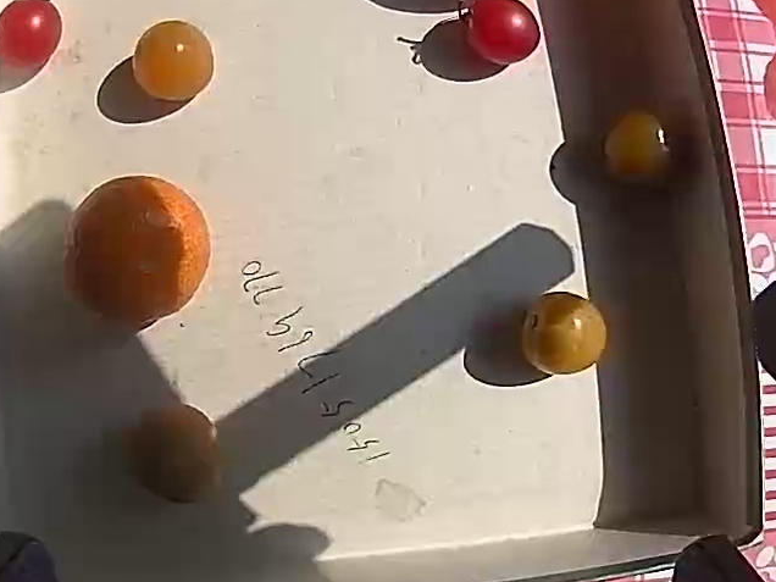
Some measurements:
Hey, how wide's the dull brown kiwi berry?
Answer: 0.9 inches
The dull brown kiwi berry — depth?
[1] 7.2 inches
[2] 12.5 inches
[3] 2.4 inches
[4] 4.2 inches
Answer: [1] 7.2 inches
